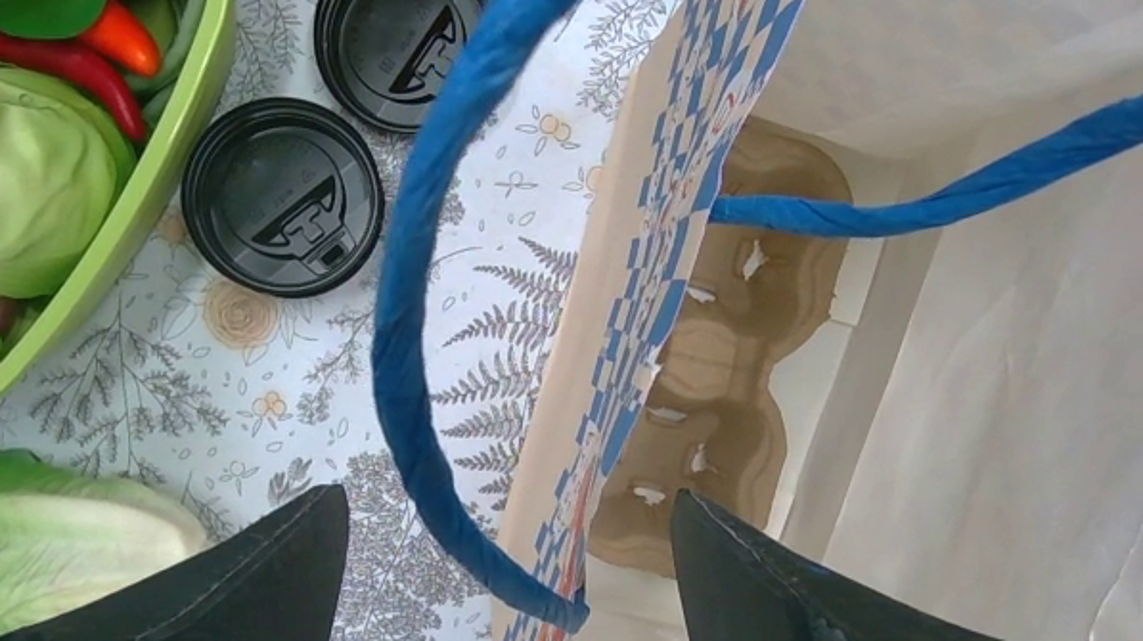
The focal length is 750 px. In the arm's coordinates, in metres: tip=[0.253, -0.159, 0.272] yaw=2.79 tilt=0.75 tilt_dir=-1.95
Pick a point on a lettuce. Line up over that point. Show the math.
Lettuce: pixel (25, 542)
Spot straight below the gripper: (503, 389)
Offset right in the image ≈ -0.214 m
Offset up in the image ≈ -0.061 m
Image right, in the arm's axes = (cos(yaw), sin(yaw)) = (cos(2.79), sin(2.79)) = (-0.939, 0.344)
Image up, in the arm's axes = (-sin(yaw), cos(yaw)) = (-0.344, -0.939)
Move = offset right × image right + offset up × image up = -0.214 × (-0.939, 0.344) + (-0.061) × (-0.344, -0.939) = (0.222, -0.016) m
New position = tip + move = (0.253, -0.159) + (0.222, -0.016) = (0.475, -0.175) m
Distance to move = √(0.222² + (-0.016)²) = 0.223 m
Lined up before the move (within 0.02 m)? 0.223 ≥ 0.02, so no
